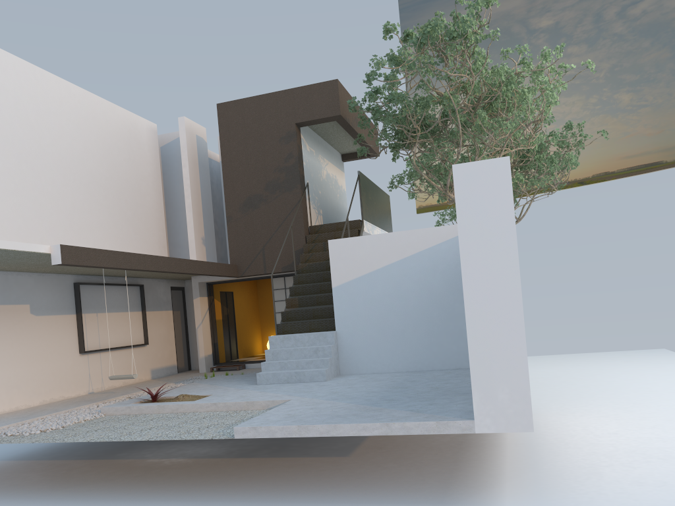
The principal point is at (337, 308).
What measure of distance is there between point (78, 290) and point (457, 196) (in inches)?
310

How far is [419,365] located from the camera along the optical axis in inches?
364

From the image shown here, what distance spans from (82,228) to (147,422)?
207 inches

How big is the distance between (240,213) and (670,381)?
9.03 meters

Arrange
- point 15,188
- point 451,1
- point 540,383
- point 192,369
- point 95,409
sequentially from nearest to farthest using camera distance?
1. point 95,409
2. point 15,188
3. point 540,383
4. point 192,369
5. point 451,1

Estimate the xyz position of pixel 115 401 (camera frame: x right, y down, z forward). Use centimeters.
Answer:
(-355, 150, 932)

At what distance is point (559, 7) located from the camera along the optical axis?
68.1ft

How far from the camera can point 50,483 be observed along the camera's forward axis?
7.14 metres

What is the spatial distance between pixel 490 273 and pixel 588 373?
887cm

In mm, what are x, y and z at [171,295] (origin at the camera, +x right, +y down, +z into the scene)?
(-3855, -289, 13480)

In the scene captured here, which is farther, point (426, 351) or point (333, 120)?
point (333, 120)

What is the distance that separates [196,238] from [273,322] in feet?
12.2

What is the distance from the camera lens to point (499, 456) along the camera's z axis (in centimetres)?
661

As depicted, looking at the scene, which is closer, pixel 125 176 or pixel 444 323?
pixel 444 323

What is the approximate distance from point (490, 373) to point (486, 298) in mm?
651

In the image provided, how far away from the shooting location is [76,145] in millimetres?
10862

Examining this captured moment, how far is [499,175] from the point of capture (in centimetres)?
498

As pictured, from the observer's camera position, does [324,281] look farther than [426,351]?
Yes

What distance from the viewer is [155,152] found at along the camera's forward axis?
1335 cm

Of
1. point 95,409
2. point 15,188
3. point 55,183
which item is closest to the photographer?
point 95,409

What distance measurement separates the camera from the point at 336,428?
17.9ft

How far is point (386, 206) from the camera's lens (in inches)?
578

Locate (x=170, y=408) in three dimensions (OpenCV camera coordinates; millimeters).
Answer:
(-2242, 1353, 7807)
